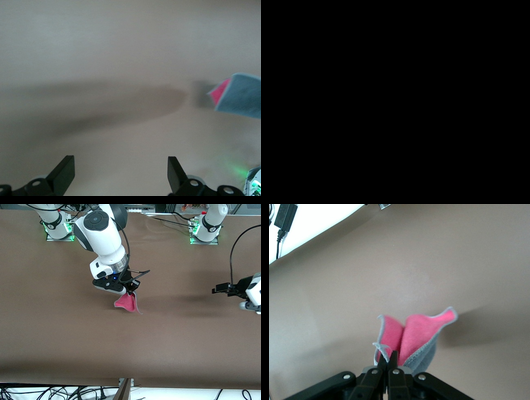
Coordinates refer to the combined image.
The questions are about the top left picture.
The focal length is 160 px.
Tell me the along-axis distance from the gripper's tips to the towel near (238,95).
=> Approximately 26.8cm
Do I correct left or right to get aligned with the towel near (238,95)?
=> Right
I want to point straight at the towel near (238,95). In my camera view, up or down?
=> Up
